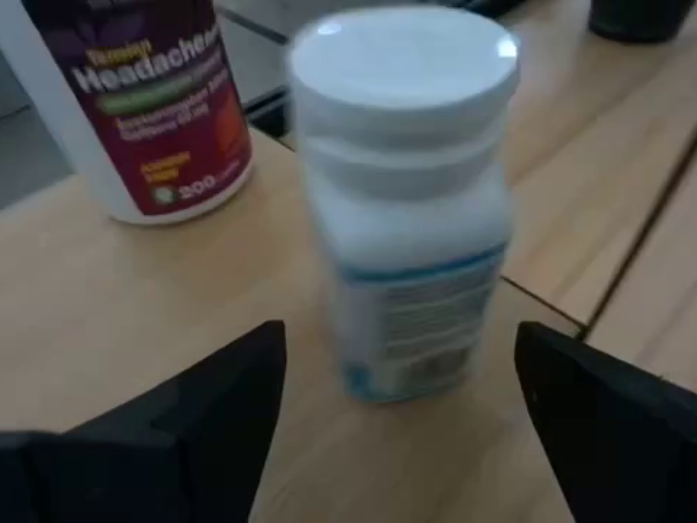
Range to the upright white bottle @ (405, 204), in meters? 0.080 meters
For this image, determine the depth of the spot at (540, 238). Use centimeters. 21.8 centimeters
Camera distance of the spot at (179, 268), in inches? 6.2 inches
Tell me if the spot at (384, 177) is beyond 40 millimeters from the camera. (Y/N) Y
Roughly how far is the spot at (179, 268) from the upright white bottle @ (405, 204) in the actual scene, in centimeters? 10.3 centimeters
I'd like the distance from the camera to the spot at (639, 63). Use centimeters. 32.6 centimeters
